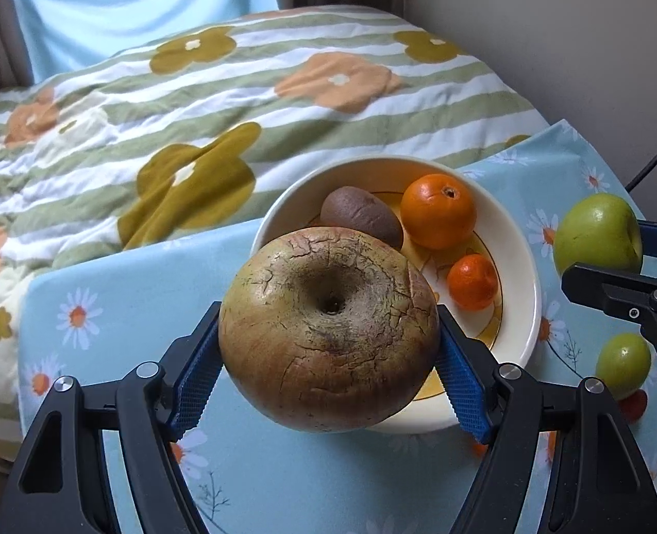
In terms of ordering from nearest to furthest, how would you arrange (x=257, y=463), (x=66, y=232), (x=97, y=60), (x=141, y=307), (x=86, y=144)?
(x=257, y=463), (x=141, y=307), (x=66, y=232), (x=86, y=144), (x=97, y=60)

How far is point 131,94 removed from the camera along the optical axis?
1.965 feet

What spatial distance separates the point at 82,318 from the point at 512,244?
0.344 m

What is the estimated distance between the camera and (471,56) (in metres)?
0.680

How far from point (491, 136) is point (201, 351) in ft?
2.162

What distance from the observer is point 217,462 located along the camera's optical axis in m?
0.166

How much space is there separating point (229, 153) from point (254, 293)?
46.9cm

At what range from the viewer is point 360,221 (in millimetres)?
199

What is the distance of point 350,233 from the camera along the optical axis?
0.102 meters

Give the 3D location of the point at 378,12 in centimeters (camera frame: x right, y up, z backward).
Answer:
(19.2, 94.3, -89.5)

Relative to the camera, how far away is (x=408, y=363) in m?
0.080

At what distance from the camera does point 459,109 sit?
586 millimetres

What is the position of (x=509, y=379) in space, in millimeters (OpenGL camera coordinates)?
(47, -31, -70)

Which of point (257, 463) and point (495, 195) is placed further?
point (495, 195)

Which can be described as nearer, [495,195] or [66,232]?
[495,195]

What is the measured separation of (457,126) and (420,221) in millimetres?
484

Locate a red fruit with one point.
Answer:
[634, 406]

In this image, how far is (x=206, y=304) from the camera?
0.214 m
